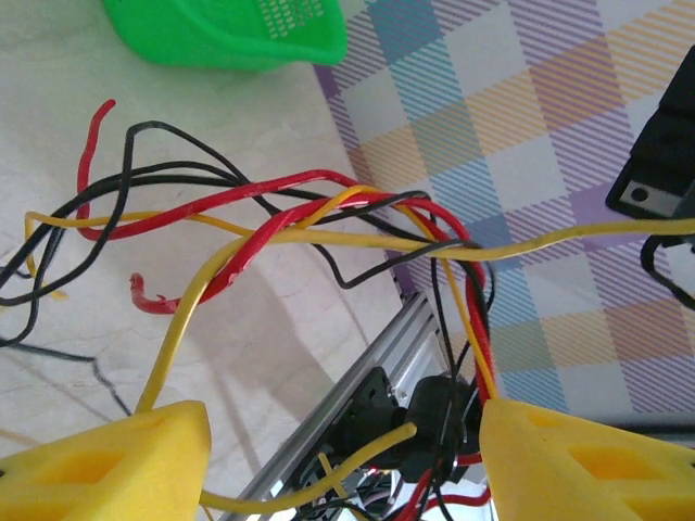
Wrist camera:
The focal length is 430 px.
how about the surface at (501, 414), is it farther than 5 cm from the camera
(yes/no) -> yes
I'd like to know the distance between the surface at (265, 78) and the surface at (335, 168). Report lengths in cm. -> 14.6 cm
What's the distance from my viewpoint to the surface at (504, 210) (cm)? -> 62.5 cm
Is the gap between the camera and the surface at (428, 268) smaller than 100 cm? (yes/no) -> yes
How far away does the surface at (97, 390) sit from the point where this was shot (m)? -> 0.275 m
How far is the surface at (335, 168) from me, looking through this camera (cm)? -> 58.6 cm
